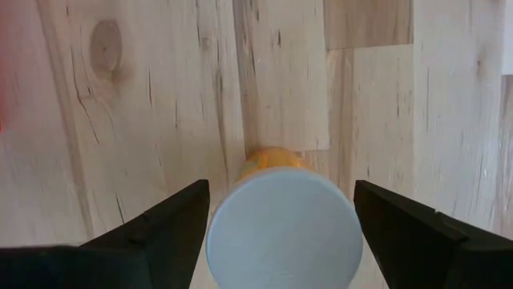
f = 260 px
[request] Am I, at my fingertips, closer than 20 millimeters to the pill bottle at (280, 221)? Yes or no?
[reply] No
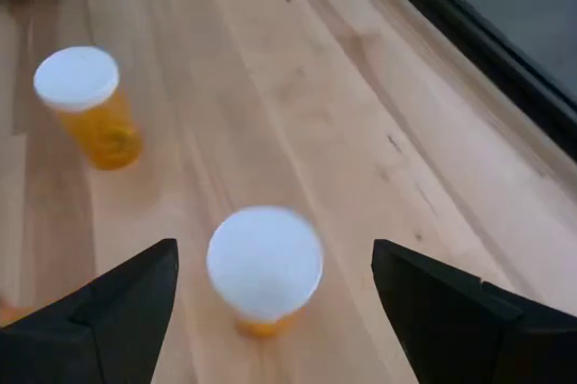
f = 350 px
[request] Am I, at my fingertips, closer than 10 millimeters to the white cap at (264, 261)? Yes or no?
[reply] No
